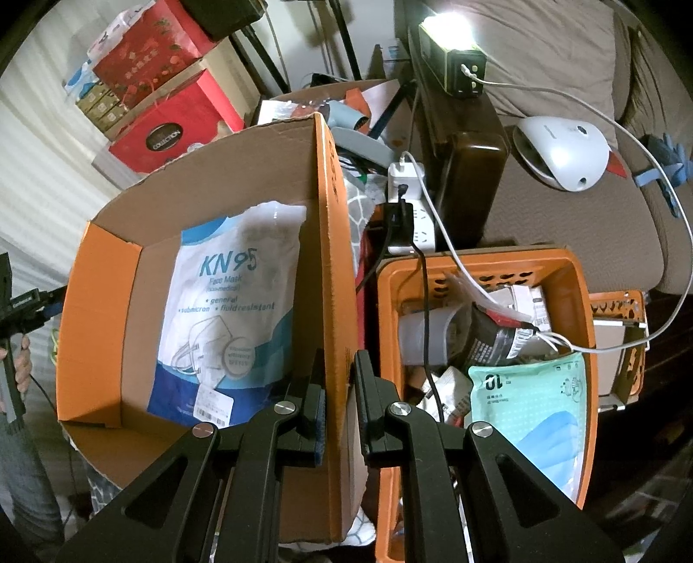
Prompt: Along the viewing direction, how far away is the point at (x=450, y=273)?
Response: about 25.8 centimetres

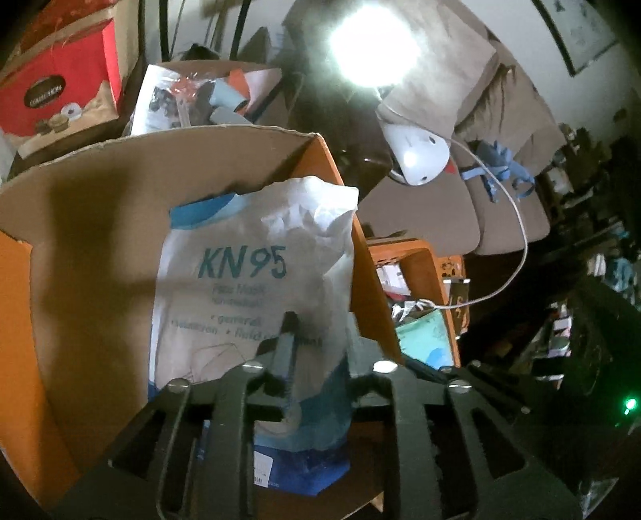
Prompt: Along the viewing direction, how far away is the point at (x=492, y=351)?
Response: about 99.6 centimetres

